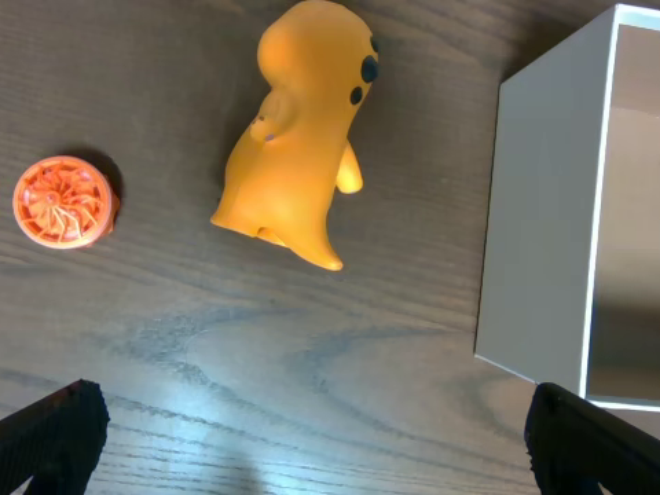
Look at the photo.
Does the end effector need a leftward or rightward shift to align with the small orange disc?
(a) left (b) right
(a)
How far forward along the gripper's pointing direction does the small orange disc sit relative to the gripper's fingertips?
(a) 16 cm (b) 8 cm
(a)
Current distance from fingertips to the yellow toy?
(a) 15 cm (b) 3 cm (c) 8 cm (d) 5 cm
(a)
